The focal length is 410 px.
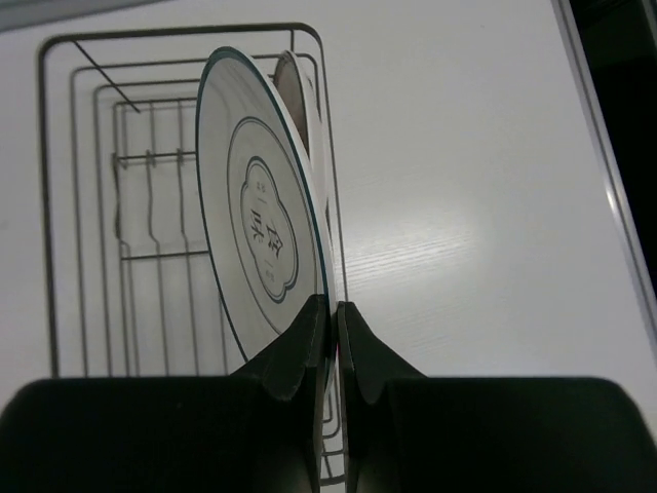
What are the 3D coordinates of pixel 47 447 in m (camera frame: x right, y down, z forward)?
(-0.022, 0.015, 0.030)

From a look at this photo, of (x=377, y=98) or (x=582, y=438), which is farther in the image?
(x=377, y=98)

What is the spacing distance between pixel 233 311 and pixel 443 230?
0.287 m

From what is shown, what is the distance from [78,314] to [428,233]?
40.1cm

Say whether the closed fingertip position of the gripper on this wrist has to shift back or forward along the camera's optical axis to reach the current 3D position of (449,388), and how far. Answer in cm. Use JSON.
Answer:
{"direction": "back", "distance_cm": 11.5}

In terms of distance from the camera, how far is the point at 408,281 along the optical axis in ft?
1.517

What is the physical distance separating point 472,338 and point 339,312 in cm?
37.7

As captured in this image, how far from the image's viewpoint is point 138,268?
0.445 m

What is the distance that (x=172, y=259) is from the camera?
17.65 inches

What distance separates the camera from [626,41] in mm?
593

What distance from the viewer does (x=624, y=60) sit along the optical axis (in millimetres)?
590

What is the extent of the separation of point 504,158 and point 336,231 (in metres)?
0.222

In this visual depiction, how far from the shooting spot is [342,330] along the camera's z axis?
112 millimetres

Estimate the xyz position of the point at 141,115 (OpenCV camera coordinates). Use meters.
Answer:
(-0.223, -0.155, 0.458)

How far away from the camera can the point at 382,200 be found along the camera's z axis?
468 millimetres

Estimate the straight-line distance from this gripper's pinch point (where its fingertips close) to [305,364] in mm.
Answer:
60

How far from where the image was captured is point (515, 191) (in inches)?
18.88

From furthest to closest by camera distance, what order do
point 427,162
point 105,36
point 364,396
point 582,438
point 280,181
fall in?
point 427,162
point 105,36
point 280,181
point 364,396
point 582,438

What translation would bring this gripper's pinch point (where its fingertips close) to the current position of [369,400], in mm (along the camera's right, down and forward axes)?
(8, 1, -88)

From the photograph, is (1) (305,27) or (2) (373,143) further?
(2) (373,143)

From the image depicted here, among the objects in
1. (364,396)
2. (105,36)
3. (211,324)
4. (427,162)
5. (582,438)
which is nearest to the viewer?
(582,438)

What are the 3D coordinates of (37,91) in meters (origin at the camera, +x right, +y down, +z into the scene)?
(-0.333, -0.178, 0.444)

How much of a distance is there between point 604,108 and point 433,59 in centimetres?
22.5

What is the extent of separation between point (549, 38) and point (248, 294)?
0.502 m

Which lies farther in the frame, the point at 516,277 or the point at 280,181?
the point at 516,277

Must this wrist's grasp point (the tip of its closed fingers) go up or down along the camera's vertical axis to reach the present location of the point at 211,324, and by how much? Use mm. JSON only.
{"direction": "down", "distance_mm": 59}

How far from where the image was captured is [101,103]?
45.7 cm
